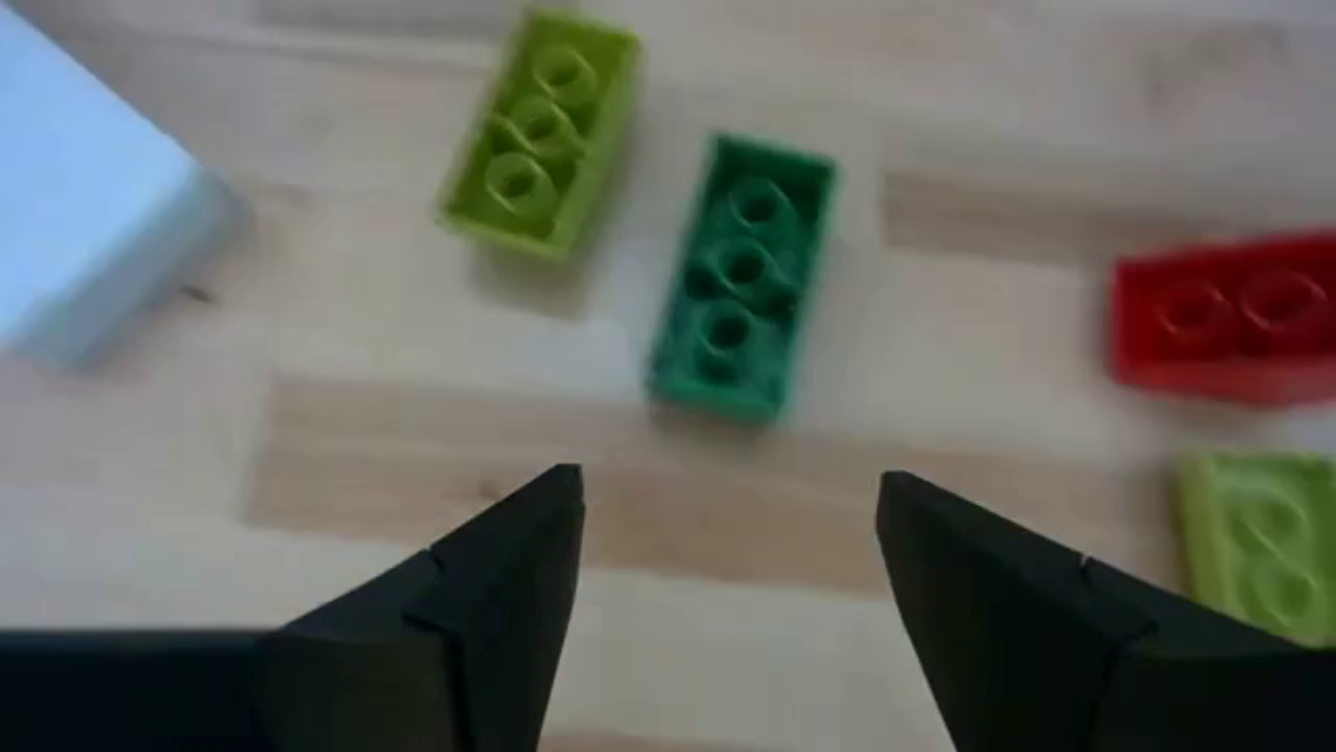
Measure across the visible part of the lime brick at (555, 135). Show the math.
Real size ~ 3.4 cm
Edges: (485, 107), (615, 159)
Apparent size = sqrt((615 - 485)**2 + (159 - 107)**2) = 140 px
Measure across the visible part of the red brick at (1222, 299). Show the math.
Real size ~ 3.8 cm
Edges: (1222, 245), (1222, 400)
Apparent size = 400 - 245 = 155 px
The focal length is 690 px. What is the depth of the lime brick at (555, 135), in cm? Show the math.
Depth = focal length * real size / apparent size = 690 * 3.4 / 140 = 16.8 cm
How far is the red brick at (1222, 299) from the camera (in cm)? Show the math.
Depth = focal length * real size / apparent size = 690 * 3.8 / 155 = 16.9 cm
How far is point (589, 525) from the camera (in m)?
0.163
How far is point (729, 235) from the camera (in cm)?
16.1
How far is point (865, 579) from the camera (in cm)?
16.1
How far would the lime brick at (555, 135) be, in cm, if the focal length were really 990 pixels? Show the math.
Depth = focal length * real size / apparent size = 990 * 3.4 / 140 = 24.0 cm
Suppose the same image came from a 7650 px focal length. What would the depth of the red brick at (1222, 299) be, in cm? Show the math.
Depth = focal length * real size / apparent size = 7650 * 3.8 / 155 = 187.5 cm
